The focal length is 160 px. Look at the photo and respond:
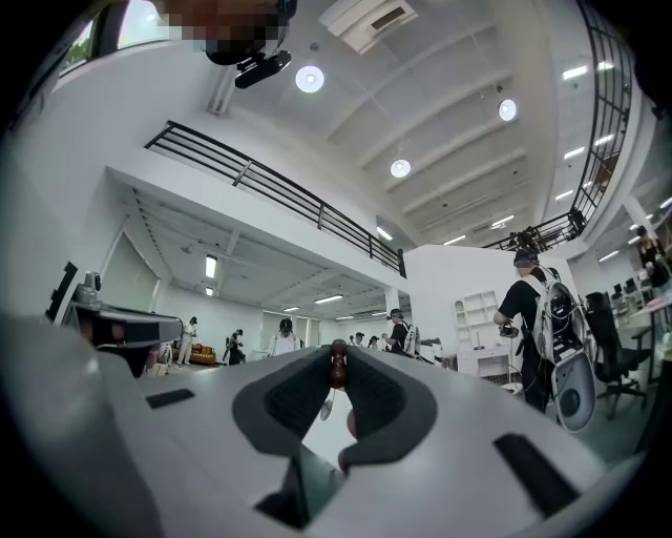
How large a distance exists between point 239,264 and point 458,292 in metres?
5.370

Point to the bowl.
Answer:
(326, 404)

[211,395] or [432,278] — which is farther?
[432,278]

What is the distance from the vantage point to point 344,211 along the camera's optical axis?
4067 mm

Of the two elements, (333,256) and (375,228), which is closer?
(333,256)

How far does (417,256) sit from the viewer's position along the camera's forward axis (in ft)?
15.263

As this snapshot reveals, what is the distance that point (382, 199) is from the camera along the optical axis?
5642 millimetres

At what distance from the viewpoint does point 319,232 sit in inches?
105.87

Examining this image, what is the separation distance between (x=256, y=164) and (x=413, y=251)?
187.70 inches

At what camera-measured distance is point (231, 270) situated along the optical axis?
3690 millimetres

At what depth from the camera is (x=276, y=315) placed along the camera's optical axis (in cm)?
771.6

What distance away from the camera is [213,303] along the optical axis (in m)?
5.900

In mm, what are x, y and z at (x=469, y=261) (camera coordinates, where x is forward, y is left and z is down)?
(3408, -3360, -184)

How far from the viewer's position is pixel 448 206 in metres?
6.272

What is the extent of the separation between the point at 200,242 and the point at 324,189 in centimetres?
306.5

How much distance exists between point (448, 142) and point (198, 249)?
783.0cm

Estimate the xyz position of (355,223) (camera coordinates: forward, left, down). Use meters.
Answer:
(3.853, -0.408, -1.119)

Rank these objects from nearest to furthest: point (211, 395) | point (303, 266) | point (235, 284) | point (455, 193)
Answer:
point (211, 395) → point (303, 266) → point (235, 284) → point (455, 193)
